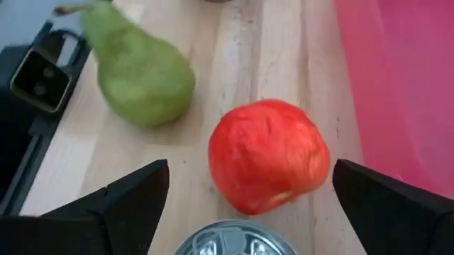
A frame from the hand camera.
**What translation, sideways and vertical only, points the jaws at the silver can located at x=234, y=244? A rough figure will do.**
1 centimetre to the left and 6 centimetres down to line up with the silver can located at x=234, y=244.

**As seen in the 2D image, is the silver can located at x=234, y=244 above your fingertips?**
No.

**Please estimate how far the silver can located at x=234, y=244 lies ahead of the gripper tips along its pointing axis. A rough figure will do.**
Estimated 1 centimetre.

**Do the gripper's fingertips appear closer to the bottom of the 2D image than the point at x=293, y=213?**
No.

